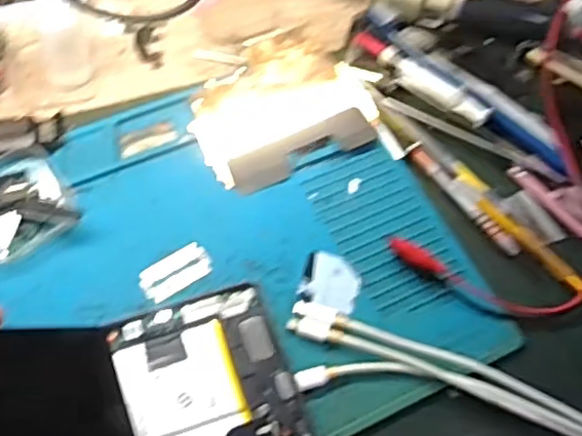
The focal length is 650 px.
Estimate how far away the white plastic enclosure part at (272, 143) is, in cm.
44.8
